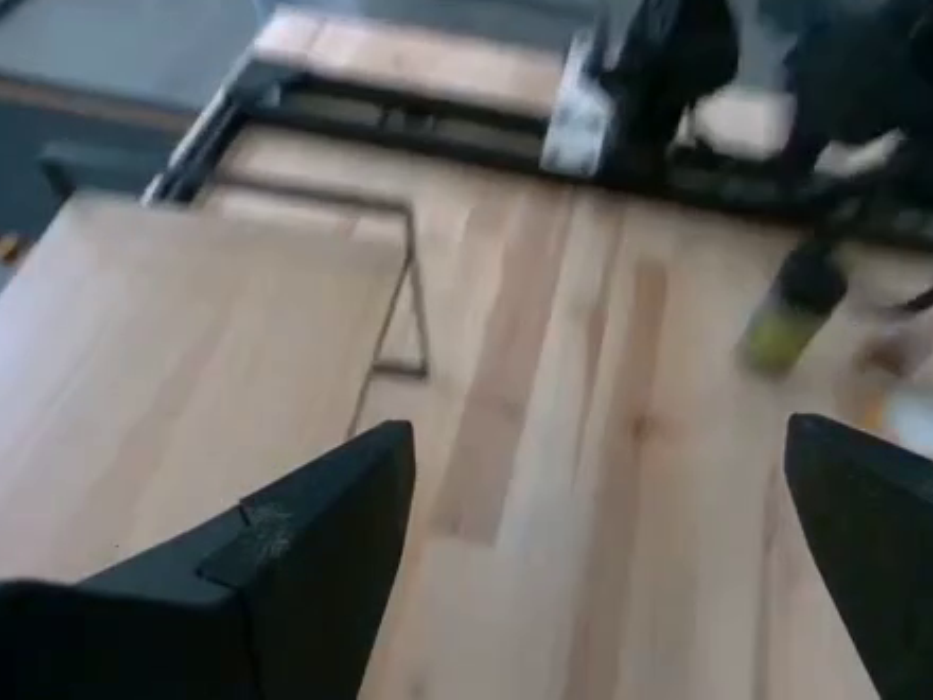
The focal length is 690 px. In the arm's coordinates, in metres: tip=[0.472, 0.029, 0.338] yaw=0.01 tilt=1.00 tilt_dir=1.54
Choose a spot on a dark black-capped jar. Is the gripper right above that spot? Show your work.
Dark black-capped jar: pixel (779, 319)
Where the gripper would land: below the picture
Error right in the picture ≈ 0.177 m
Error up in the picture ≈ 0.238 m
Picture right, in the arm's axes = (cos(yaw), sin(yaw)) = (cos(0.01), sin(0.01)) = (1.000, 0.010)
Picture up, in the arm's axes = (-sin(yaw), cos(yaw)) = (-0.010, 1.000)
Move = error right * picture right + error up * picture up = 0.177 * (1.000, 0.010) + 0.238 * (-0.010, 1.000) = (0.175, 0.240) m
Goal = tip + move = (0.472, 0.029) + (0.175, 0.240) = (0.647, 0.269) m
Length of the move = sqrt(0.175^2 + 0.240^2) = 0.297 m
Lined up (within 0.02 m)? 0.297 >= 0.02, so no
